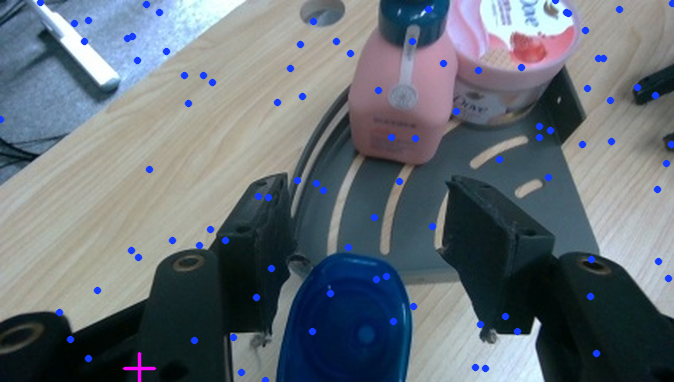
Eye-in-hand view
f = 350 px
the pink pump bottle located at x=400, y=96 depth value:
21.0 cm
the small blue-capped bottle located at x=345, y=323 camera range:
8.7 cm
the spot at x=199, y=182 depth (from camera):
30.0 cm
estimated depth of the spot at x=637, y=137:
28.0 cm
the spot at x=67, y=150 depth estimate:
32.8 cm
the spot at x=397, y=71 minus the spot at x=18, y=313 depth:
-6.3 cm
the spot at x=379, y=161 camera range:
29.2 cm
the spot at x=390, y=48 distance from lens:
19.8 cm
